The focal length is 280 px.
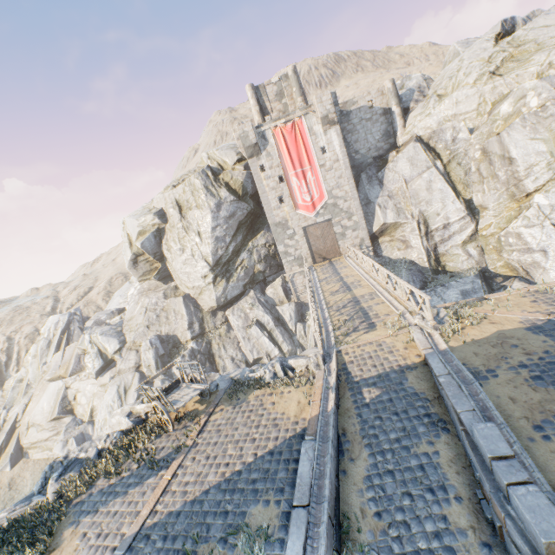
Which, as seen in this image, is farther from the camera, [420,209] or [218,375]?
[420,209]

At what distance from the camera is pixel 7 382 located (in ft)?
114

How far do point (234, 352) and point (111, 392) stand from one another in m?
12.4

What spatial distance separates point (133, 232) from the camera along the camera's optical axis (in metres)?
33.6

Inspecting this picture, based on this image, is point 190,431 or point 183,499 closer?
point 183,499

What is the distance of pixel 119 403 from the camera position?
1020 inches

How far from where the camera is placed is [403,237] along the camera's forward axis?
1041 inches

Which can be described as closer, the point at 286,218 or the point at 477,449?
the point at 477,449

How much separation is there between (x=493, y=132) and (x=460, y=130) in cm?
297

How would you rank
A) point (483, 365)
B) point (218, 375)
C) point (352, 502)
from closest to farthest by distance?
point (352, 502), point (483, 365), point (218, 375)

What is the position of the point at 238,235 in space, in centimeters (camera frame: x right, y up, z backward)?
(-417, 445, -2934)

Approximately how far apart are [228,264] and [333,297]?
1527cm

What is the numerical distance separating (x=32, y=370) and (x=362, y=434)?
41.6 m

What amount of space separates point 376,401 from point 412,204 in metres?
22.5

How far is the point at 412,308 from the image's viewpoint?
1215cm

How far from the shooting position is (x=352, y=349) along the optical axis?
10.9m

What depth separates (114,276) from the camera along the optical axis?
54938mm

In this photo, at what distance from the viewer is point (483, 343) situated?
343 inches

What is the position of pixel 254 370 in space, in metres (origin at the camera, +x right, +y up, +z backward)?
(-0.93, -3.78, -11.26)

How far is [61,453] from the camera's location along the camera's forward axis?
25250 millimetres

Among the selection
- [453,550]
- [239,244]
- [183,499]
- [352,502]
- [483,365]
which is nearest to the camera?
[453,550]

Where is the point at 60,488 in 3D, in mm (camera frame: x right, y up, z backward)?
(-6636, -6450, -8477)

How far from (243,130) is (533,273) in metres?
25.7
